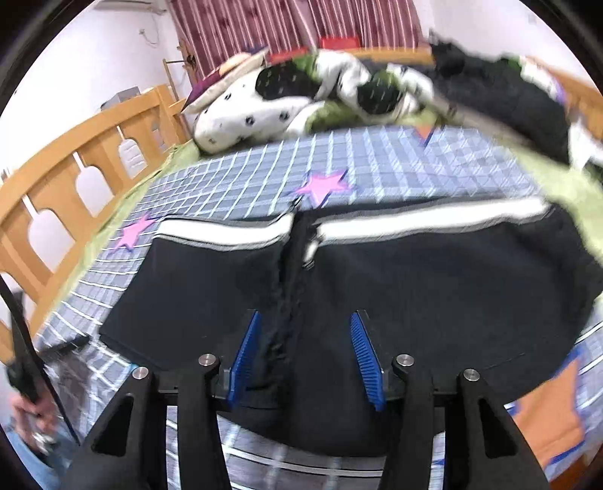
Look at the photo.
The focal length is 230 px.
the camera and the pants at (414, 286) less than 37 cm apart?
yep
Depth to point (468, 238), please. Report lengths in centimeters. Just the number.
20.4
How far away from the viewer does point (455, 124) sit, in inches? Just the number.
19.2
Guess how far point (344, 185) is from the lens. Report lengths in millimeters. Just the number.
367
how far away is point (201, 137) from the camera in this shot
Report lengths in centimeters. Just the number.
61.2
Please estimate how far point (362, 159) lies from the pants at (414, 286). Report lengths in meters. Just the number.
0.311
